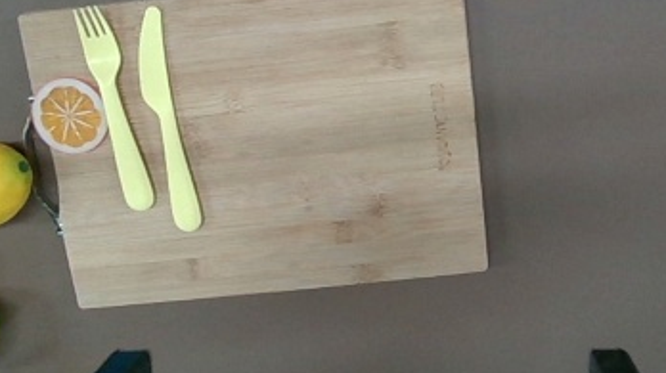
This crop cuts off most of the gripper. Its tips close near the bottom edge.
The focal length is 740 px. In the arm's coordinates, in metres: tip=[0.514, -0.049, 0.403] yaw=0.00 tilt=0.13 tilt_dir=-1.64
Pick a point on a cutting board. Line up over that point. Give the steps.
Cutting board: pixel (326, 92)
Spot straight below the gripper: (410, 53)
Gap right in the picture ~ -0.064 m
Gap up in the picture ~ -0.029 m
Picture right, in the arm's axes = (cos(yaw), sin(yaw)) = (cos(0.00), sin(0.00)) = (1.000, 0.000)
Picture up, in the arm's axes = (-sin(yaw), cos(yaw)) = (0.000, 1.000)
Move = gap right * picture right + gap up * picture up = -0.064 * (1.000, 0.000) + (-0.029) * (0.000, 1.000) = (-0.064, -0.029) m
New position = tip + move = (0.514, -0.049) + (-0.064, -0.029) = (0.450, -0.078) m
Distance to move = sqrt((-0.064)**2 + (-0.029)**2) = 0.070 m
Lined up before moving (within 0.02 m)? 0.070 >= 0.02, so no
